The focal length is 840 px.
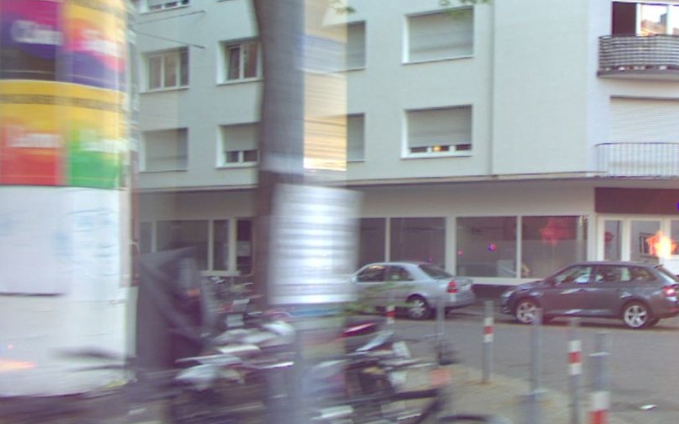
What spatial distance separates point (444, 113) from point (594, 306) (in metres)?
8.26

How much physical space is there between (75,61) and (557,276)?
548 inches

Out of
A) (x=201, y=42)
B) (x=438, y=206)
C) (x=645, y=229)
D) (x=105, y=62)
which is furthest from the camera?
(x=645, y=229)

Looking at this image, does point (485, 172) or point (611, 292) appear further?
point (485, 172)

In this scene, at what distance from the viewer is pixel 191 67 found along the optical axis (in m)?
1.50

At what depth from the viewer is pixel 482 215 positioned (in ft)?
86.8

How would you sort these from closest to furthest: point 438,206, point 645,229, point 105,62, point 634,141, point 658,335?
point 105,62, point 658,335, point 634,141, point 438,206, point 645,229

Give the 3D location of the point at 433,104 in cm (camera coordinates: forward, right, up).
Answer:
(2495, 281, 303)

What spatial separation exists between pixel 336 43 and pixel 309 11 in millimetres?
196

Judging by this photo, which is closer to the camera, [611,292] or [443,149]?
[611,292]

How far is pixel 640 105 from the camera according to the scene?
22.7m

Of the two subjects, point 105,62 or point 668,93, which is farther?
point 668,93

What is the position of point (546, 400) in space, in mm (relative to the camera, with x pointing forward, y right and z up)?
(8865, 2236, -1958)

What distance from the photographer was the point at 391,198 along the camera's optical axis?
83.3 feet

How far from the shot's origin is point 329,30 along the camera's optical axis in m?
2.29

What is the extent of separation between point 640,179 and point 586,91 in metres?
2.72

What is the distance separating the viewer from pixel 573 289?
18830 millimetres

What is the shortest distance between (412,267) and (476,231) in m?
5.75

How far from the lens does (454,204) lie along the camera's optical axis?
24.4 metres

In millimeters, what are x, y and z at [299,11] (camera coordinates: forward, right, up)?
(2242, -104, 506)

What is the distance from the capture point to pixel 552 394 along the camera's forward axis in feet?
31.3

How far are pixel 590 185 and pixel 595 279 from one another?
444 cm

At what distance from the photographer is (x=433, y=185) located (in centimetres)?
2413
